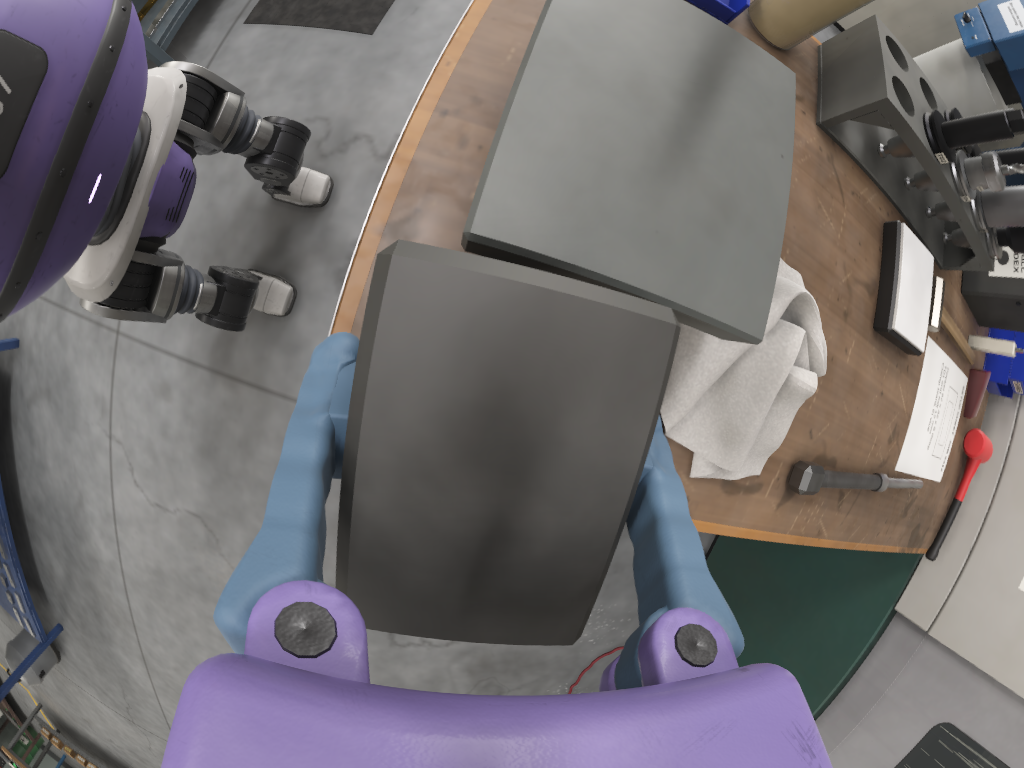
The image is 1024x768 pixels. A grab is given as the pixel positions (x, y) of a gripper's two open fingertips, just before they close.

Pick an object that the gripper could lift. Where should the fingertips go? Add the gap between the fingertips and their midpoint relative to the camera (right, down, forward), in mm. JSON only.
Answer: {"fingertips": [[792, 494], [808, 455]], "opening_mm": 48, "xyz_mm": [320, 101, 367]}

